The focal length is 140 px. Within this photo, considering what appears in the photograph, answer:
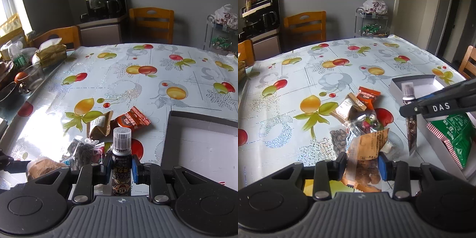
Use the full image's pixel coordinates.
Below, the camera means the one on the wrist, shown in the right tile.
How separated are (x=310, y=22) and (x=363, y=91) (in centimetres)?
132.2

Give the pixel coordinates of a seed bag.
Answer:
(338, 139)

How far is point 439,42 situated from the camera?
6.642 feet

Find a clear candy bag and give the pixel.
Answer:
[370, 122]

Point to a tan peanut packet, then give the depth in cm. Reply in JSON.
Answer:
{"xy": [368, 146], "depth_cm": 14.3}

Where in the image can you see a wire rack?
[371, 24]

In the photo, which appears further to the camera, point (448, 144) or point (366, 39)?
point (366, 39)

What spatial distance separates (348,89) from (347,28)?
1382mm

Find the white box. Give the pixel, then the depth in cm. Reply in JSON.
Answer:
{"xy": [430, 81], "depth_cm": 40.2}

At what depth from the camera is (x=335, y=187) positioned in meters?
0.20

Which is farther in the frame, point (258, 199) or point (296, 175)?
point (296, 175)

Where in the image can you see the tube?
(411, 132)

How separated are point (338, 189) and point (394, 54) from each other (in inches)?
23.04

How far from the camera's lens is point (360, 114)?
28.5 cm

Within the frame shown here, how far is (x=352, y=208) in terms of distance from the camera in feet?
0.16

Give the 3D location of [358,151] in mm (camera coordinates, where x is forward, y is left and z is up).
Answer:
(142, -1, -35)

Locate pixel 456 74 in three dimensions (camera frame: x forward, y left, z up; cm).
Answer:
(45.0, -42.7, 19.7)

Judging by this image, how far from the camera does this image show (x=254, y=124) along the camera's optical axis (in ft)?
0.88

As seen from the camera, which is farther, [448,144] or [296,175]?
[448,144]

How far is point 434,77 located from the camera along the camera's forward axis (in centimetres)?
39.6

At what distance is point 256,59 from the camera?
0.84 m

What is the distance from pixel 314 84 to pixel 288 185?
0.35 meters

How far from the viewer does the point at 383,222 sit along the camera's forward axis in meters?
0.04
